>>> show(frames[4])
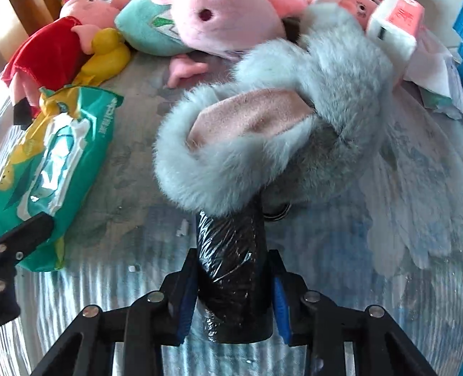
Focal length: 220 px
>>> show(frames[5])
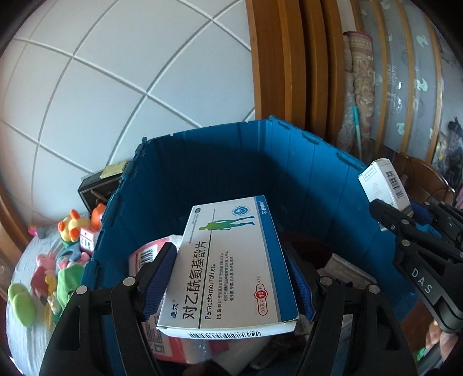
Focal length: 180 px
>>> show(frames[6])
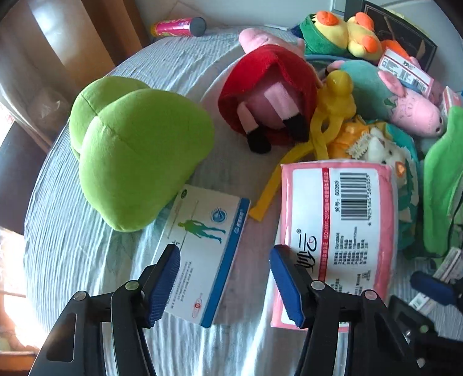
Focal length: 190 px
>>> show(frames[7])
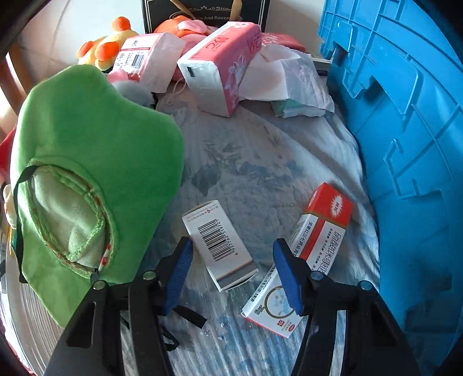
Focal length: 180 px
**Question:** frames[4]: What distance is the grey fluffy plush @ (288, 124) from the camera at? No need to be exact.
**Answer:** 0.09 m

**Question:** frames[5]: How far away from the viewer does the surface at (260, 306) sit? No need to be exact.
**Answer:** 0.07 m

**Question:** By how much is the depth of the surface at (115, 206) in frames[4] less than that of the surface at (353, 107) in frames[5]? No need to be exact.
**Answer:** 0.57 m

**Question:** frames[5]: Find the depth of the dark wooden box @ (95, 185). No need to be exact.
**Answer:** 0.55 m

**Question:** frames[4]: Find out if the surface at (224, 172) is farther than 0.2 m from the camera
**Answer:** no

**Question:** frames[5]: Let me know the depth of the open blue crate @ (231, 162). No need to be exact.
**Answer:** 0.57 m

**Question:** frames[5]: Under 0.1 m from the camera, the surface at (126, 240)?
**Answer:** no

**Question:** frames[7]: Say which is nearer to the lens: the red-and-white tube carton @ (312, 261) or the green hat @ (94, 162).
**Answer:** the green hat

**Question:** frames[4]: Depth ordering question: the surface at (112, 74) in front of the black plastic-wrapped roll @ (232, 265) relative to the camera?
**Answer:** no

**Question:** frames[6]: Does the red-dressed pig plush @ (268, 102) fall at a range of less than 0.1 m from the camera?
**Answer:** no

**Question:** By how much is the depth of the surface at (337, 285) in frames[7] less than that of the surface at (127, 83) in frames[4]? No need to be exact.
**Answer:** 0.14 m

